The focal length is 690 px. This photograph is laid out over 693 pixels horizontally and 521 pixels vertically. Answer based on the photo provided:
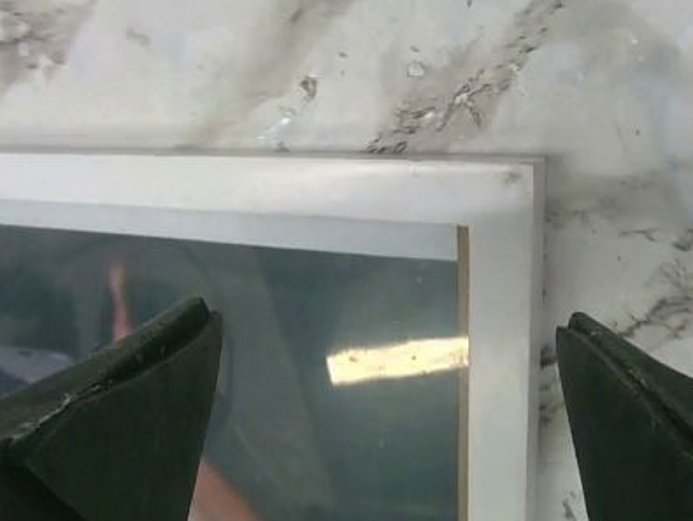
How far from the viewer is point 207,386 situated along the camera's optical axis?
147mm

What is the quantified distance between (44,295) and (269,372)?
0.124 meters

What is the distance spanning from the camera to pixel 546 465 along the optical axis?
0.240m

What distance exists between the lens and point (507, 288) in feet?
0.707

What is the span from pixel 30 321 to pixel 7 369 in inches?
1.26

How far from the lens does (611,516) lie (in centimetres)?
10.8

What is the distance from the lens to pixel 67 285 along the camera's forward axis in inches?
12.57

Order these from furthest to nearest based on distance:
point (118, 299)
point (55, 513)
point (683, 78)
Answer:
point (118, 299), point (683, 78), point (55, 513)

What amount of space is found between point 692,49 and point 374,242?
0.386 feet

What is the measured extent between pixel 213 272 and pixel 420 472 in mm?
109

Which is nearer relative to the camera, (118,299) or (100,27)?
(100,27)

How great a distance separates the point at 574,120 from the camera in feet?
0.686

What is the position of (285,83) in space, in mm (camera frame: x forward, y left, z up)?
(251, 22, 64)

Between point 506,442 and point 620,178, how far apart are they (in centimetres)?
9.5

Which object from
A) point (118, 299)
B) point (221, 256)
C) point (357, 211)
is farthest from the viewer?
point (118, 299)

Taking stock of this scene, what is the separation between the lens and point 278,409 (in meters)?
0.274

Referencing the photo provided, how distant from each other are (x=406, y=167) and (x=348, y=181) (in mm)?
21

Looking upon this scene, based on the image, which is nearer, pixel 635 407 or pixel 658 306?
pixel 635 407

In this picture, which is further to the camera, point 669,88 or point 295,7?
point 295,7

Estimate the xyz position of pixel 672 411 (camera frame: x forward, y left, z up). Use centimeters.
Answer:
(8.6, -4.3, -2.0)

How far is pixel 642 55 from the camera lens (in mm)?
196

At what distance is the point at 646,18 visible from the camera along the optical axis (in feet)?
0.634

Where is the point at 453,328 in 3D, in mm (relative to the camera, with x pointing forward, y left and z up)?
(232, -37, -23)
